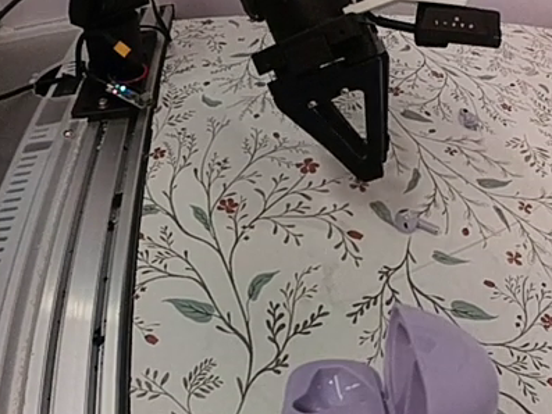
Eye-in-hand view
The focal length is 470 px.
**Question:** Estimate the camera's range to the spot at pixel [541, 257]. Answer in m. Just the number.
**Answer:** 0.312

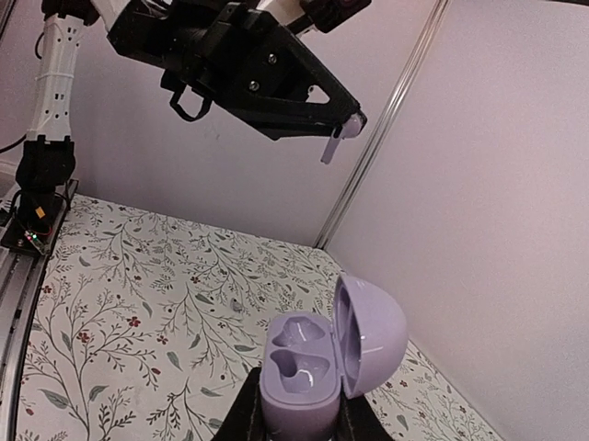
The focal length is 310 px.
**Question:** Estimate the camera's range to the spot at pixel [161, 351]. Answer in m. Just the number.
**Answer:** 0.340

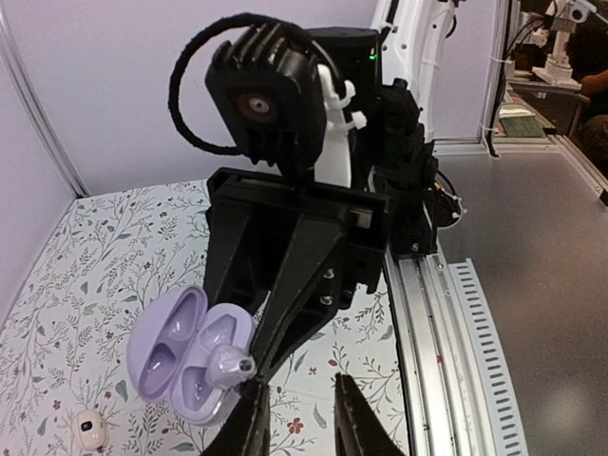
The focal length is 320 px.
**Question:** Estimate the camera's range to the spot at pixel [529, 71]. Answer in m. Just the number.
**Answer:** 0.923

